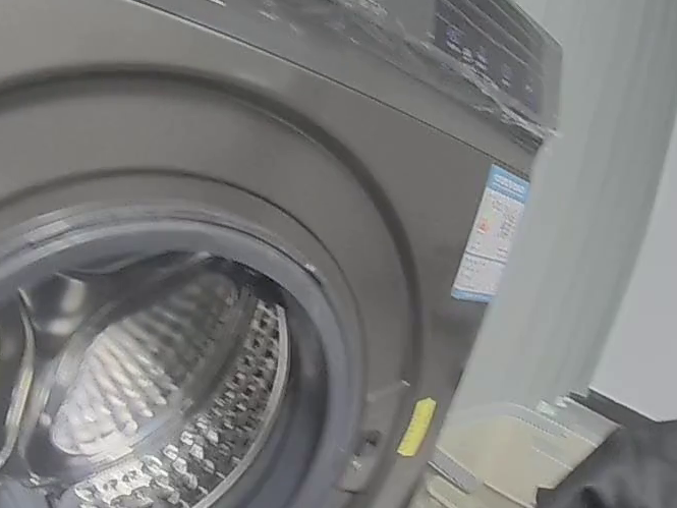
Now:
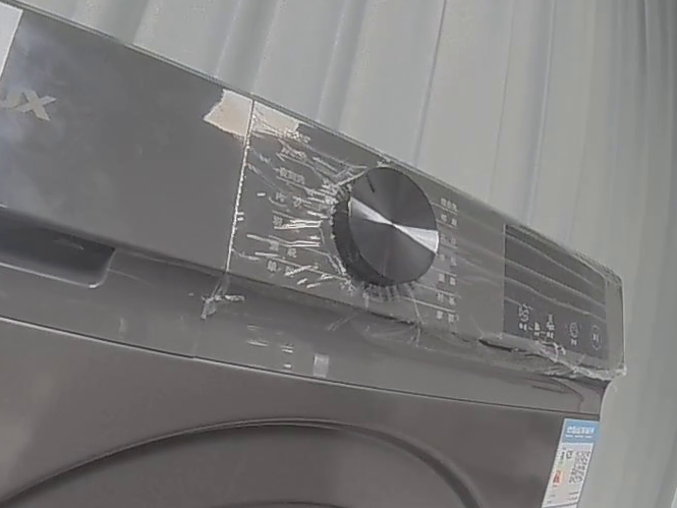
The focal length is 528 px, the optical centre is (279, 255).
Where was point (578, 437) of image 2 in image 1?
[507, 190]
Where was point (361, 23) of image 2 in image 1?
out of view
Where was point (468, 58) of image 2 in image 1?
out of view
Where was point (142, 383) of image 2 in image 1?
[58, 12]
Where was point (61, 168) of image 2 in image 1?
out of view
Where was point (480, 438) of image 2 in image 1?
[405, 151]
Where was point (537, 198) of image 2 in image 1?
hidden
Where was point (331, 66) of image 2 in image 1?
out of view
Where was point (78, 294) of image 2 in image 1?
out of view
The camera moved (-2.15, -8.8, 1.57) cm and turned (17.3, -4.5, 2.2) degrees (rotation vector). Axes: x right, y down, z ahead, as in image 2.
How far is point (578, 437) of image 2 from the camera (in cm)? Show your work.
In image 1: (507, 190)
Lens distortion: too large to triangulate
Estimated depth ≈ 38.4 cm
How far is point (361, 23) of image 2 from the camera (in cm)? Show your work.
In image 1: out of view, so can't triangulate
Estimated depth ≈ 96.1 cm
